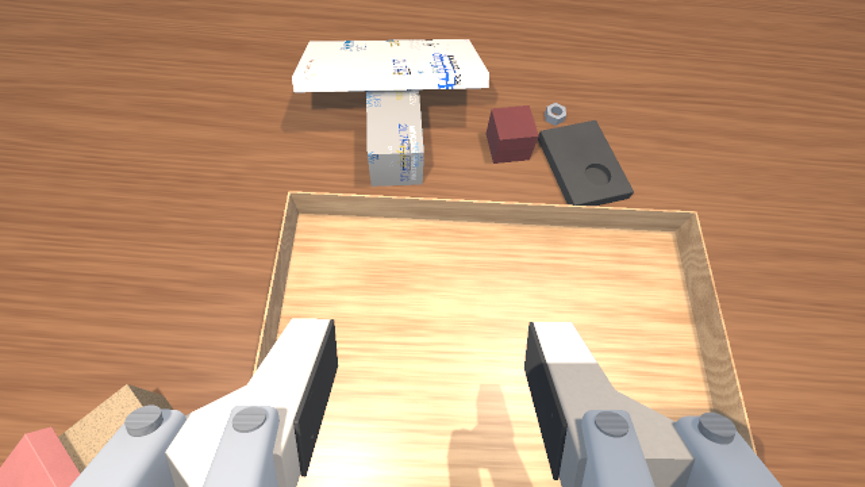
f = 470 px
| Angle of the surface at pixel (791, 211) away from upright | 90° |
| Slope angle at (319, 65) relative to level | 28° |
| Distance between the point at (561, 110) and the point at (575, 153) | 5.8 cm |
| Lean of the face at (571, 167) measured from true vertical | 90° |
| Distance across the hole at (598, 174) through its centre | 2.6 cm |
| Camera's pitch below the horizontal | 64° |
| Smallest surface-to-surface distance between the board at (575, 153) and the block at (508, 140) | 1.4 cm |
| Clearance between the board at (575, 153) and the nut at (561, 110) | 1.1 cm |
